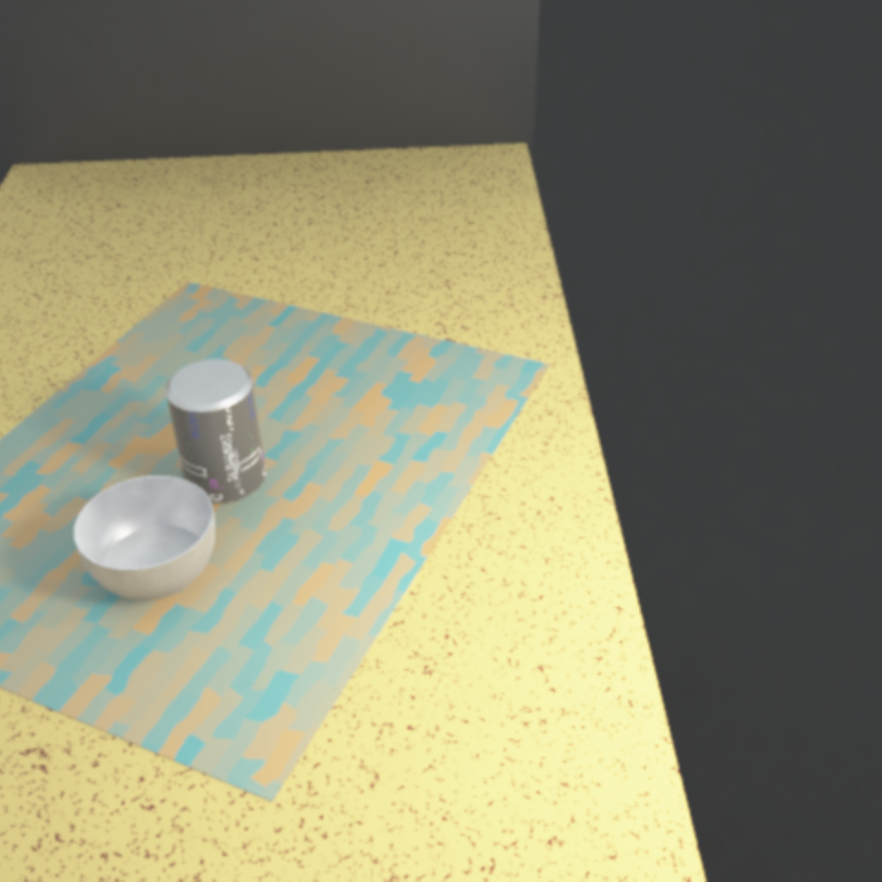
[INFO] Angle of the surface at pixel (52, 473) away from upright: 90°
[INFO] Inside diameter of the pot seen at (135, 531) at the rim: 10.9 cm
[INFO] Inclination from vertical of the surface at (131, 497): 6°
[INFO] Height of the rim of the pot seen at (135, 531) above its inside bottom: 4.5 cm
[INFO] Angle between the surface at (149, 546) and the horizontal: 0°
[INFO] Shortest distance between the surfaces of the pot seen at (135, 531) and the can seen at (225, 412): 2.5 cm
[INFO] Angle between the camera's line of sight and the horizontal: 39°
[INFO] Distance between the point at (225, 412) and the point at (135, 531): 13.5 cm
